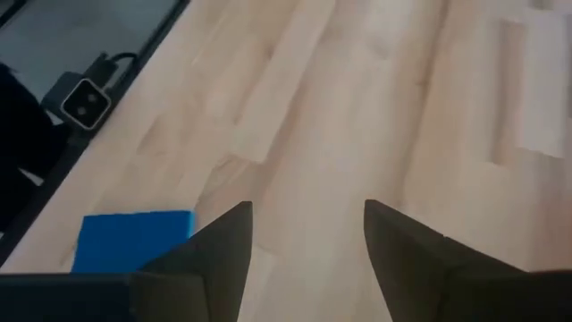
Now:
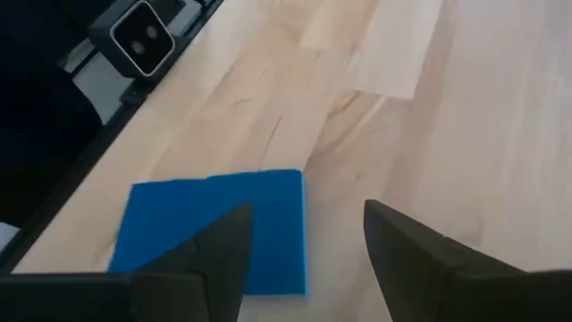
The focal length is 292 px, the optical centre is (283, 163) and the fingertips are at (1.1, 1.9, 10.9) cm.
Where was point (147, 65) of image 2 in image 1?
[89, 122]
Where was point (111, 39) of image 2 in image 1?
[61, 111]
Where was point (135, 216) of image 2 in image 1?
[88, 240]
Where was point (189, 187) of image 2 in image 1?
[124, 220]
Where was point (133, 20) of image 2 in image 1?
[77, 93]
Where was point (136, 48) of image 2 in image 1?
[80, 112]
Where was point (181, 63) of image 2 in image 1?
[116, 114]
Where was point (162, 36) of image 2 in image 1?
[99, 99]
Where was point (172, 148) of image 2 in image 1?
[111, 187]
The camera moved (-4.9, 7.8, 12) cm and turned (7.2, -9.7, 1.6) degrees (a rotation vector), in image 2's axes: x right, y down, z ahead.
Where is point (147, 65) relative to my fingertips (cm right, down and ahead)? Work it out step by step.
Same point in image 1: (89, 122)
Lens distortion: small
Corrected for the turn = (89, 122) rotated by (-7.2, 9.7, -1.6) degrees = (154, 165)
Parallax in y = 165 - 65 = 100 px
Pixels from centre = 165 - 163 = 2 px
Depth = (focal length * move down - pixels from centre * move ahead) / parallax = (292 * 7.8 - 2 * 12) / 100 = (2277.6 - 24) / 100 = 2253.6 / 100 = 22.5 cm
Right of the camera = (x - centre x) * depth / focal length = (147 - 283) * 22.5 / 292 = -10.5 cm
Down from the camera = (y - centre y) * depth / focal length = (65 - 163) * 22.5 / 292 = -7.6 cm
Offset = (right, down, depth) - fingertips = (-10.5, -7.6, 22.5) - (1.1, 1.9, 10.9) = (-11.6, -9.5, 11.6) cm
Between the fingers? no
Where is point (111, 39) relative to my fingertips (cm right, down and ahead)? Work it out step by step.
Same point in image 1: (61, 111)
Lens distortion: small
Corrected for the turn = (61, 111) rotated by (-7.2, 9.7, -1.6) degrees = (132, 156)
Parallax in y = 156 - 39 = 117 px
Pixels from centre = 156 - 163 = -7 px
Depth = (focal length * move down - pixels from centre * move ahead) / parallax = (292 * 7.8 - (-7) * 12) / 117 = (2277.6 - (-84)) / 117 = 2361.6 / 117 = 20.2 cm
Right of the camera ~ -12.1 cm
Down from the camera ~ -8.7 cm
Offset = (right, down, depth) - fingertips = (-12.1, -8.7, 20.2) - (1.1, 1.9, 10.9) = (-13.2, -10.6, 9.3) cm
Between the fingers? no
